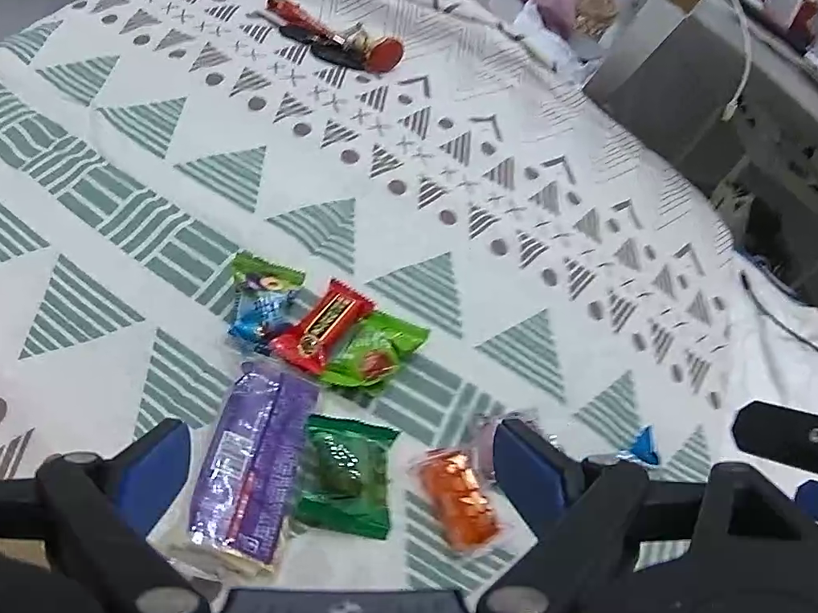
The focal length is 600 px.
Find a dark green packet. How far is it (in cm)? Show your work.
Pixel: (348, 477)
Endpoints: (304, 470), (388, 483)
Size in pixels = √((388 - 304)² + (483 - 470)²) = 85 px
Real size ≈ 4.2 cm
Depth = focal length · real size / size in pixels = 600 · 4.2 / 85 = 29.6 cm
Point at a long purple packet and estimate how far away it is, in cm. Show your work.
Pixel: (251, 465)
Endpoints: (209, 446), (298, 473)
Size in pixels = √((298 - 209)² + (473 - 446)²) = 93 px
Real size ≈ 4.4 cm
Depth = focal length · real size / size in pixels = 600 · 4.4 / 93 = 28.4 cm
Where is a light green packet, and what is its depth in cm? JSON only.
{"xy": [372, 353], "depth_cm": 33.9}
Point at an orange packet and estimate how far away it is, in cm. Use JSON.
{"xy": [460, 497], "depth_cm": 29.6}
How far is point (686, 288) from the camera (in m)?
0.515
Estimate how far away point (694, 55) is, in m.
0.889
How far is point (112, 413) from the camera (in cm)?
29.2
